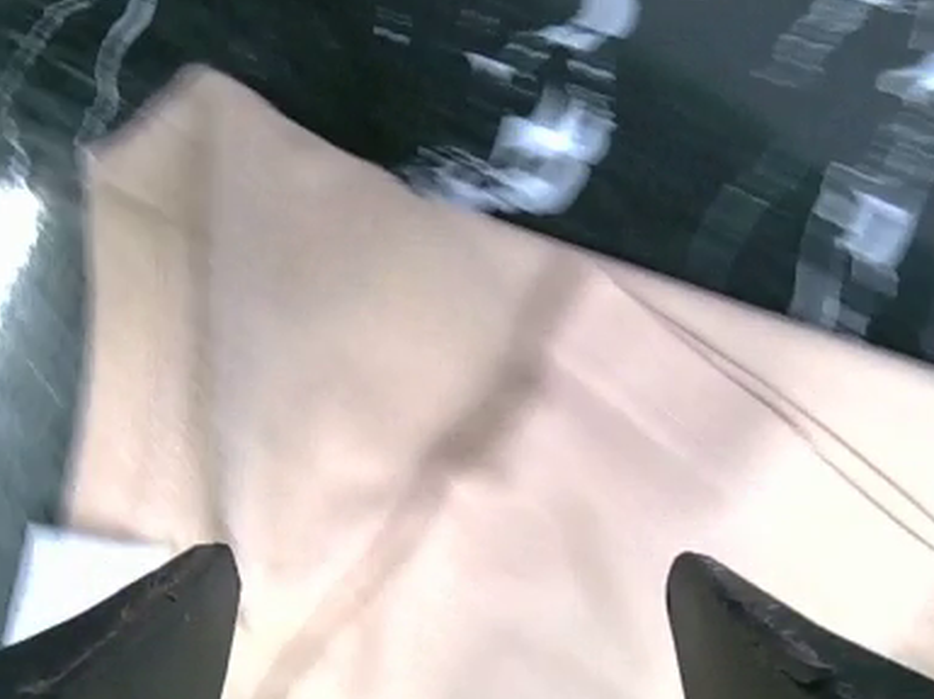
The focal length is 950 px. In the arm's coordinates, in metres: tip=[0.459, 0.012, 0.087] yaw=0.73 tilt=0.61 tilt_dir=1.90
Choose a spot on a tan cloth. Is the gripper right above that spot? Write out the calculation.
Tan cloth: pixel (452, 428)
Spot straight below the gripper: (369, 441)
Gap right in the picture ≈ 0.019 m
Gap up in the picture ≈ 0.003 m
Picture right, in the arm's axes = (cos(yaw), sin(yaw)) = (cos(0.73), sin(0.73)) = (0.745, 0.667)
Picture up, in the arm's axes = (-sin(yaw), cos(yaw)) = (-0.667, 0.745)
Move = gap right * picture right + gap up * picture up = 0.019 * (0.745, 0.667) + 0.003 * (-0.667, 0.745) = (0.012, 0.015) m
Goal = tip + move = (0.459, 0.012) + (0.012, 0.015) = (0.471, 0.027) m
Distance to move = sqrt(0.012^2 + 0.015^2) = 0.019 m
Lined up (within 0.02 m)? 0.019 < 0.02, so yes
